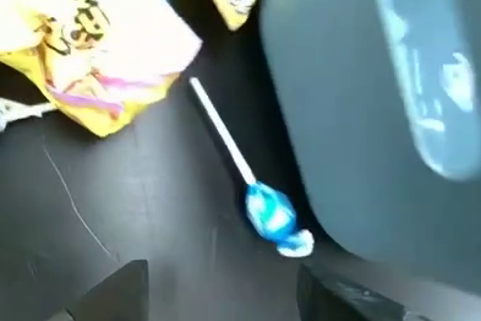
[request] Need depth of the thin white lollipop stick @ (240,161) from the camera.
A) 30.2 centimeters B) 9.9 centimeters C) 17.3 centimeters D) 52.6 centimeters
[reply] C
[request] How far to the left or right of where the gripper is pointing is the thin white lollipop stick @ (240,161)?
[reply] right by 1.4 centimeters
